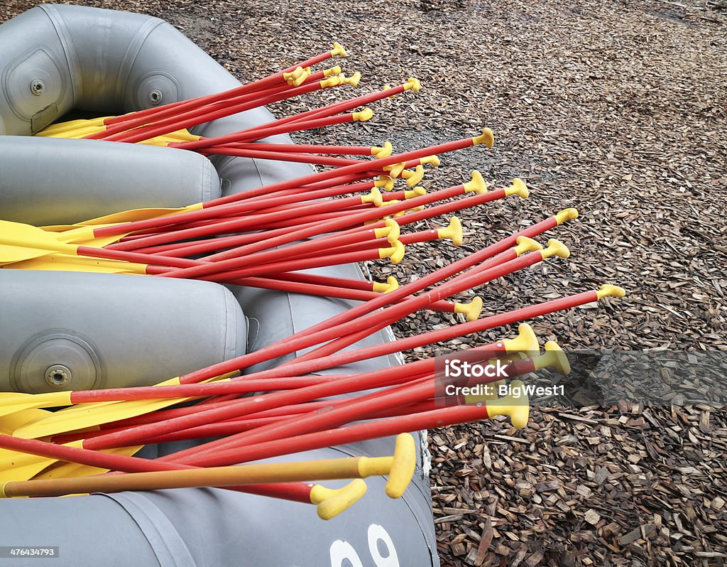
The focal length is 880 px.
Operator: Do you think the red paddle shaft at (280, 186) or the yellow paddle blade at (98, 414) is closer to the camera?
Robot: the yellow paddle blade
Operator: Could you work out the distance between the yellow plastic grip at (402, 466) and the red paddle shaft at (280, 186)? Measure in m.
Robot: 1.02 meters
